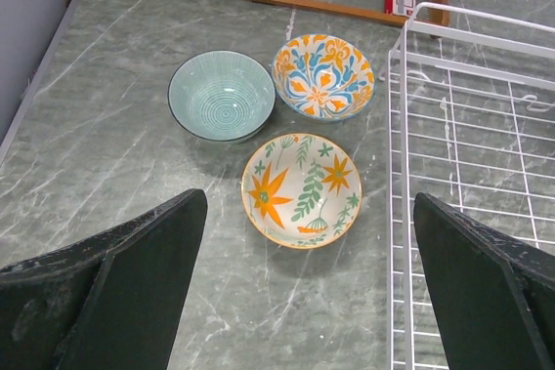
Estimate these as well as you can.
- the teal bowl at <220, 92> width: 11 cm
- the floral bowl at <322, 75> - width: 12 cm
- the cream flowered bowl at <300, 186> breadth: 12 cm
